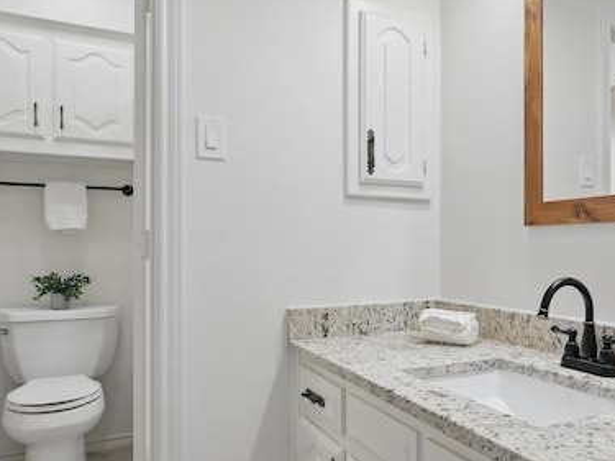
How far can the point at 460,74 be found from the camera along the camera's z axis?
176 centimetres

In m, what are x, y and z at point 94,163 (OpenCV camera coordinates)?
(-1.08, -0.34, 2.92)

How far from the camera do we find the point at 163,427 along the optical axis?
150cm

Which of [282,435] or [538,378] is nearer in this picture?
[538,378]

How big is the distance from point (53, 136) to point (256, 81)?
1489 mm

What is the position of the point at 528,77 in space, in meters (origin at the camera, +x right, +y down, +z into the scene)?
(0.65, -0.45, 1.44)

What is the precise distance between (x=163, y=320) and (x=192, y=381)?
0.20 metres

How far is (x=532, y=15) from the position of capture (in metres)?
1.44

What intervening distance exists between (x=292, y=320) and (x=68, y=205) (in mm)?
1701

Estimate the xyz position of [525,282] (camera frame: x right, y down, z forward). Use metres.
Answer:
(0.65, 0.16, 1.46)

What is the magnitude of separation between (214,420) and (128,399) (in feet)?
5.32

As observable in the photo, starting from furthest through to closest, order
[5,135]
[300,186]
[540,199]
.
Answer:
[5,135]
[300,186]
[540,199]

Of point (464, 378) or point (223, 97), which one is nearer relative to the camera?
point (464, 378)

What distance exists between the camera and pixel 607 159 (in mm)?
1213

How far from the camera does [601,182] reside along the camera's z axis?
48.4 inches

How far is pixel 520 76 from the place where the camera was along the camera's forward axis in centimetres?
149

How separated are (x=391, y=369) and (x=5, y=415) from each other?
187cm

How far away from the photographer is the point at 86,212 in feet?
9.38

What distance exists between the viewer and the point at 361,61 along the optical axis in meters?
1.73

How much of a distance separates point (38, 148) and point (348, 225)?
172 cm

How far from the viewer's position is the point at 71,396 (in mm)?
2346

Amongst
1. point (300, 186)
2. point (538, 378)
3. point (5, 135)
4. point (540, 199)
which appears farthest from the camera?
point (5, 135)

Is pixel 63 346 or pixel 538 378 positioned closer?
pixel 538 378
